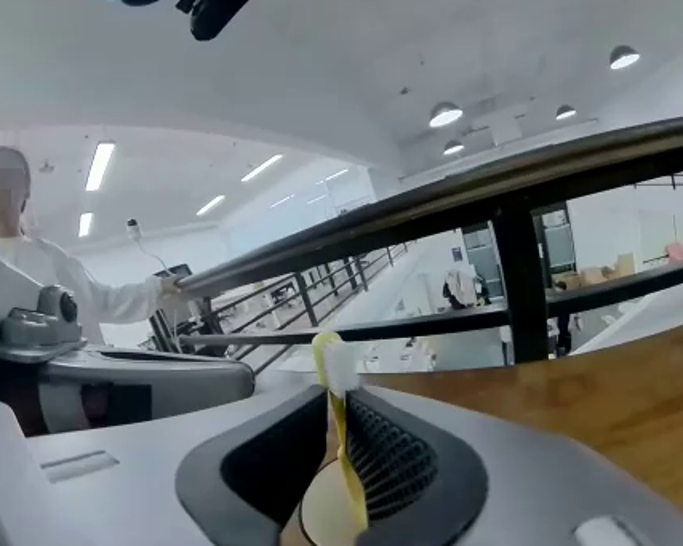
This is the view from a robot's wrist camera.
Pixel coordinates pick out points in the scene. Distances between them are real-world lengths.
Euclidean distance the point at <381, 181> to the point at <547, 269>: 5.10 metres.
the point at <298, 264> range from camera: 0.49 metres.
distance to the point at <303, 223> minus distance to the point at <231, 52>: 4.03 metres.
the point at <155, 216> camera depth: 4.83 metres.
the point at <381, 181> depth from viewpoint: 5.46 metres.
